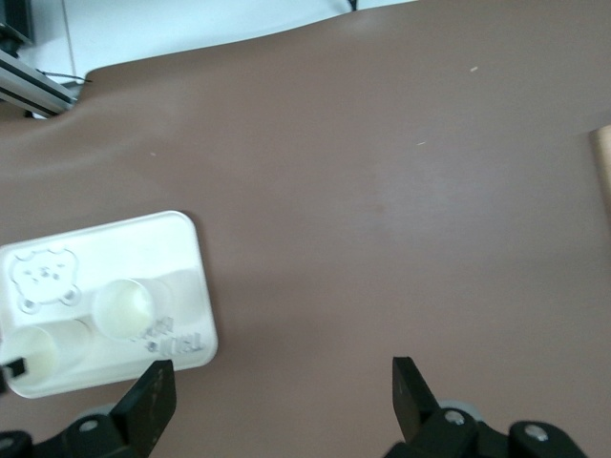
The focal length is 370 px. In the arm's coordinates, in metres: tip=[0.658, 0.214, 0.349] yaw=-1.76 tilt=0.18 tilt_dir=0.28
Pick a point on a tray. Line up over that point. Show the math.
Tray: at (182, 239)
Where the gripper would land: (318, 284)
Offset right in the picture ≈ -0.192 m
Offset up in the picture ≈ 0.065 m
Picture right, in the arm's axes = (cos(yaw), sin(yaw)) = (cos(-1.76), sin(-1.76)) = (-0.188, -0.982)
Picture up, in the arm's axes = (-sin(yaw), cos(yaw)) = (0.982, -0.188)
Move = offset right * picture right + offset up * picture up = -0.192 * (-0.188, -0.982) + 0.065 * (0.982, -0.188) = (0.100, 0.176) m
New position = tip + move = (0.658, 0.214) + (0.100, 0.176) = (0.758, 0.390) m
Length of the move = sqrt(0.100^2 + 0.176^2) = 0.202 m
Already lined up (within 0.02 m)? 0.202 >= 0.02, so no
